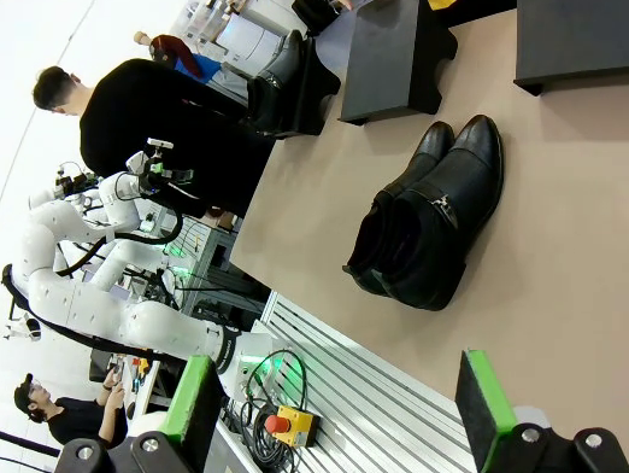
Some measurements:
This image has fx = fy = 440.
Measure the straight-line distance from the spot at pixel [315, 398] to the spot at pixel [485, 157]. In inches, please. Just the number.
25.3
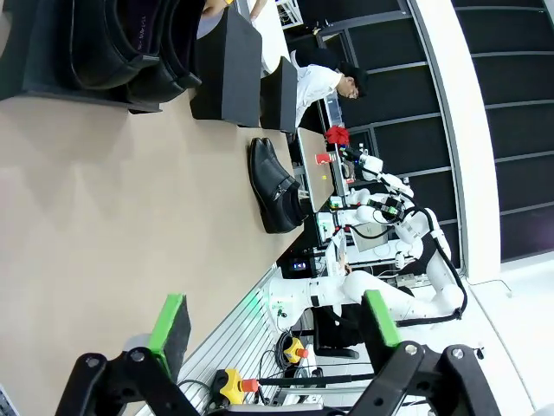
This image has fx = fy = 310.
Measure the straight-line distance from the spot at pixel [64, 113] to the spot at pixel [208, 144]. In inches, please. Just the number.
14.1
